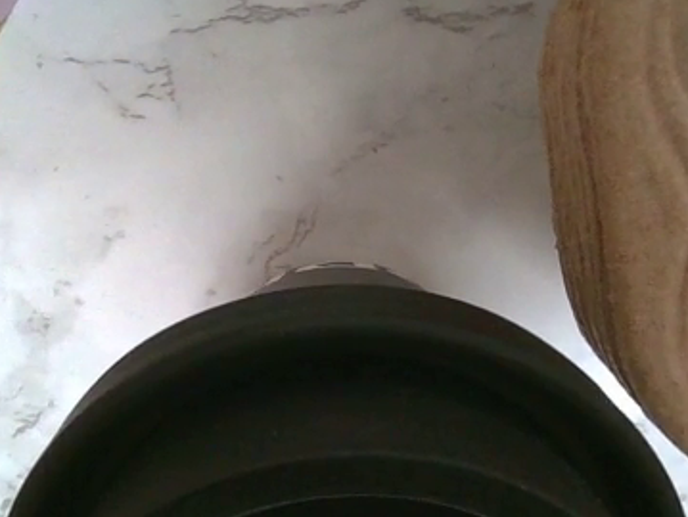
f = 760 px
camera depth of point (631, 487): 93 mm
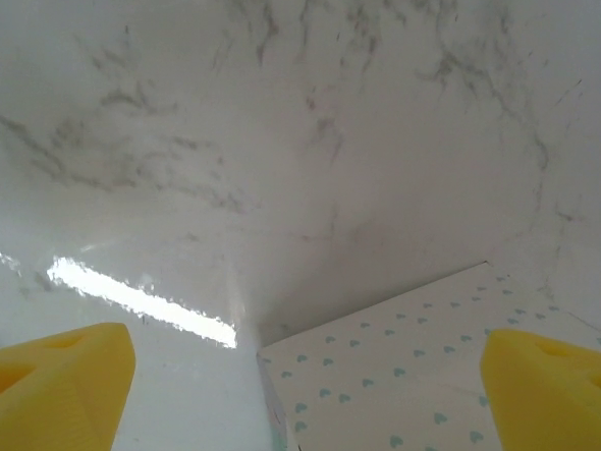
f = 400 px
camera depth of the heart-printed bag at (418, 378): 127 mm
